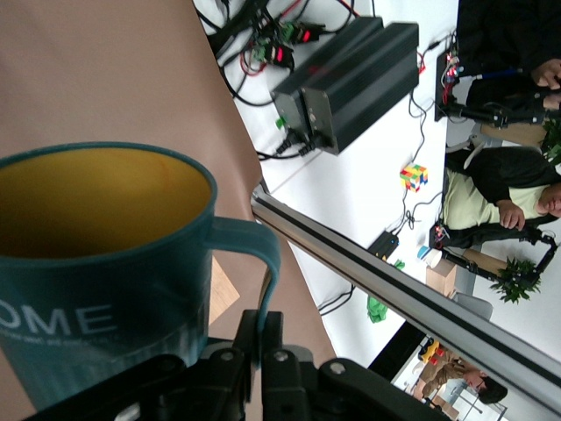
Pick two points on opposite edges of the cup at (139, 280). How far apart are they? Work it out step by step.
Physical span ≈ 8.4 cm
Edge pixels: (139, 145), (139, 362)
Span in pixels = 362 - 145 = 217 px
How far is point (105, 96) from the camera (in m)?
0.41
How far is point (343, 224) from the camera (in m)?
0.91
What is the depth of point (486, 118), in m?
0.93
